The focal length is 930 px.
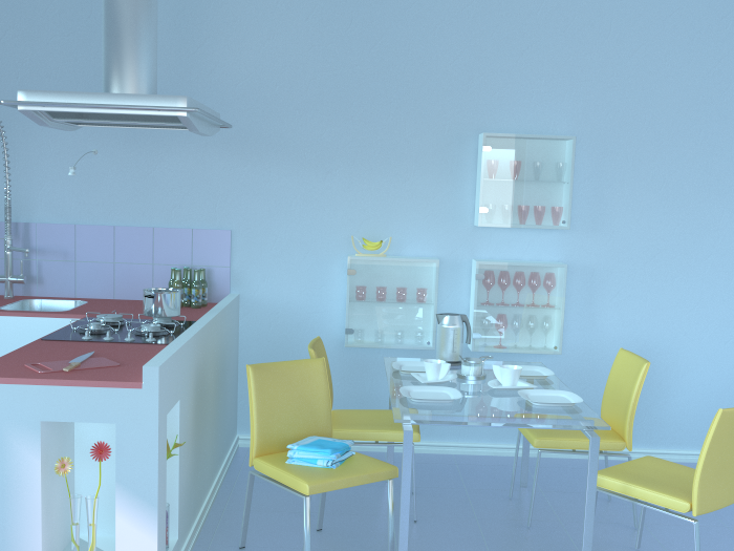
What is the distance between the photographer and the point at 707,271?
4.76 metres

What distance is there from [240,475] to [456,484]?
1013 millimetres

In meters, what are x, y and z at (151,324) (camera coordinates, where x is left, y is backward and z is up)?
(0.86, -3.68, -0.20)

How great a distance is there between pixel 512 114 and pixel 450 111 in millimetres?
308

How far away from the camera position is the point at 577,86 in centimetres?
466

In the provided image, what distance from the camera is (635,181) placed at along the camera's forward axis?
471 cm

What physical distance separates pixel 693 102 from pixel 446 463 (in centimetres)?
218

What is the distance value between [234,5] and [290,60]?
377mm

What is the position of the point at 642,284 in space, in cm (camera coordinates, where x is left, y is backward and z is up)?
(-140, -476, -5)

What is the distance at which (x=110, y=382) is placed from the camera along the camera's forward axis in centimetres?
278

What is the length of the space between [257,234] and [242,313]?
409mm

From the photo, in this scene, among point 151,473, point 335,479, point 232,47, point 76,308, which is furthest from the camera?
point 232,47

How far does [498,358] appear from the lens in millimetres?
4785

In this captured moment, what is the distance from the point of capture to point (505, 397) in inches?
138

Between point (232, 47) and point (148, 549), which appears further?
point (232, 47)

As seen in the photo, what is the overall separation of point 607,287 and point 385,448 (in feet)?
4.63

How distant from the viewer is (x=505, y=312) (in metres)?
4.60

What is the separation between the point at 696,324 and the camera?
4.78 m

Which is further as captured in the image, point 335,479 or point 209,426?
point 209,426

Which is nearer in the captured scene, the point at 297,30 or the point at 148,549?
the point at 148,549

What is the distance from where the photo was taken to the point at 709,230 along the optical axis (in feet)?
15.5

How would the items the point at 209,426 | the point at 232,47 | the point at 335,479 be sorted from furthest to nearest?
the point at 232,47 > the point at 209,426 > the point at 335,479

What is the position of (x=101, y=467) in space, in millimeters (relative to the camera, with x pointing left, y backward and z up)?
(910, -3152, -657)
